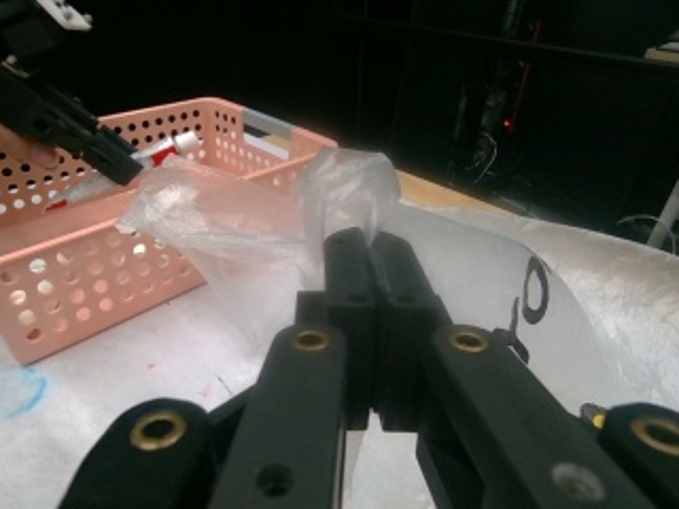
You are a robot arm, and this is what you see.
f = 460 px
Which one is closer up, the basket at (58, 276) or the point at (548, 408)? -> The point at (548, 408)
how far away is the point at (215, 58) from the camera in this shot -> ~1407 mm
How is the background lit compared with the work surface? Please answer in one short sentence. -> The background is very dark, whereas the work surface is brightly lit.
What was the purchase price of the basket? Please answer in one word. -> Unknown
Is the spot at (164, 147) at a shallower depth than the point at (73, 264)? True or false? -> False
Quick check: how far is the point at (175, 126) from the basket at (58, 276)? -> ~280 mm
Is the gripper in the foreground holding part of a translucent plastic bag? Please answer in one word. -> Yes
